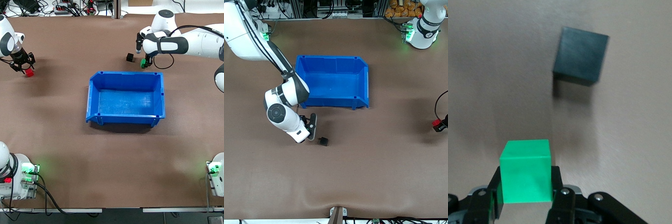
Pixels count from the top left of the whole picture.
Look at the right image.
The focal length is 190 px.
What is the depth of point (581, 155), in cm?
16.9
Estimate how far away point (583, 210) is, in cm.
10.5
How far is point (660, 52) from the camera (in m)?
0.163
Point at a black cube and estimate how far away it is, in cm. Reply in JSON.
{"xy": [581, 54], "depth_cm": 13.4}
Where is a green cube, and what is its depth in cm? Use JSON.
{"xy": [526, 171], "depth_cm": 12.6}
